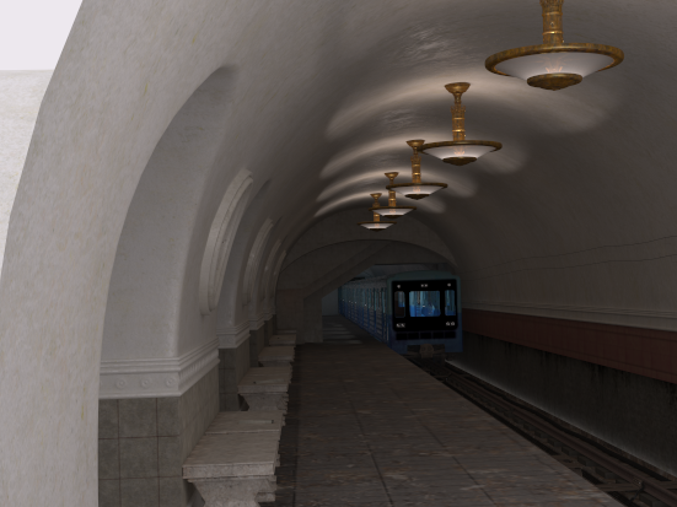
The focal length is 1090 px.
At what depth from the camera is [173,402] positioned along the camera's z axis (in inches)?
285

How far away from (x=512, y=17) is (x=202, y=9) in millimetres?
5773

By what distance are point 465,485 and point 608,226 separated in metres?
7.72

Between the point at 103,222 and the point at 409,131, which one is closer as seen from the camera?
the point at 103,222

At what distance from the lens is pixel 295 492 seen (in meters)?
8.87

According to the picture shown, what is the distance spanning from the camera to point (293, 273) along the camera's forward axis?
32748mm

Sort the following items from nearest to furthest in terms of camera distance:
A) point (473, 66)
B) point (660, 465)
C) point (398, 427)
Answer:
point (473, 66) → point (398, 427) → point (660, 465)

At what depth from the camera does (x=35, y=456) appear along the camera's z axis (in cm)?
346

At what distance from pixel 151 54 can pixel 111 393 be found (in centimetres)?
371

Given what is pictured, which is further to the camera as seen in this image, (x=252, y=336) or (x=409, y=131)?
(x=252, y=336)

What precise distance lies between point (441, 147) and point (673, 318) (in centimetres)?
393

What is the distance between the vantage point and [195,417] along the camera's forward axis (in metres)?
8.33

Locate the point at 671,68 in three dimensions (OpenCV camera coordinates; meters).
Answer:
(3.06, -1.70, 9.88)

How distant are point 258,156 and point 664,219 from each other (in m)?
6.13

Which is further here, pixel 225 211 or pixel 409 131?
pixel 409 131

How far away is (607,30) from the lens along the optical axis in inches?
379

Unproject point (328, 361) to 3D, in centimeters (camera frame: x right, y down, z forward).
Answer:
(-22, 247, 2489)

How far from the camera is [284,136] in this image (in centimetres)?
1017

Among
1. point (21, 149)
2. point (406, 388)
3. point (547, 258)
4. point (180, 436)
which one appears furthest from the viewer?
point (547, 258)

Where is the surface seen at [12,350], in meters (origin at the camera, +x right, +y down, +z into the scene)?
(-0.92, 0.28, 3.15)

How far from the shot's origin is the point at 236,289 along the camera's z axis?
523 inches

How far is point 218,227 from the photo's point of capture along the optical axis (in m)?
8.35

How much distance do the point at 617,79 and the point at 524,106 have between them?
105 inches
